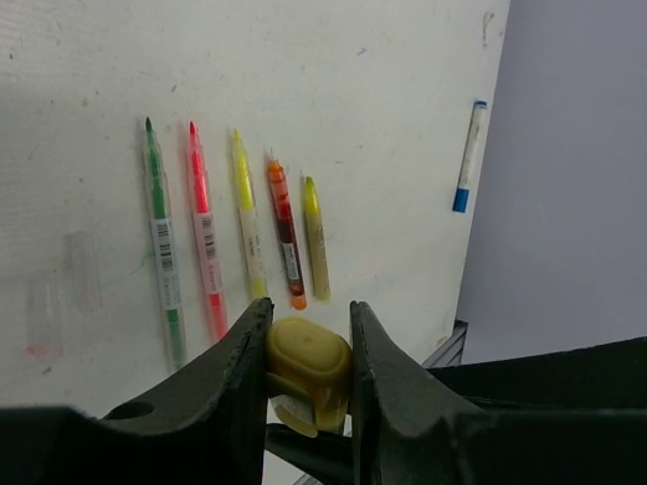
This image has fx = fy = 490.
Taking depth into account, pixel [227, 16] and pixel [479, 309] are twenty-six inches apart.
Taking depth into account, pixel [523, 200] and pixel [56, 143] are twenty-six inches apart.
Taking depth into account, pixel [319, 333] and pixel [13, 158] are five inches apart.
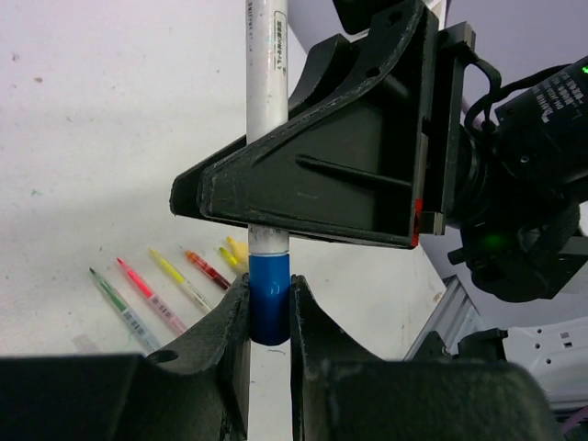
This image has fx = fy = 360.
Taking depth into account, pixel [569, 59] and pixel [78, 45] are twenty-seven inches apart.
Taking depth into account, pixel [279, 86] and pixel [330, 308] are fifteen inches apart.
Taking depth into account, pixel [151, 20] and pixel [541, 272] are twenty-one inches apart.
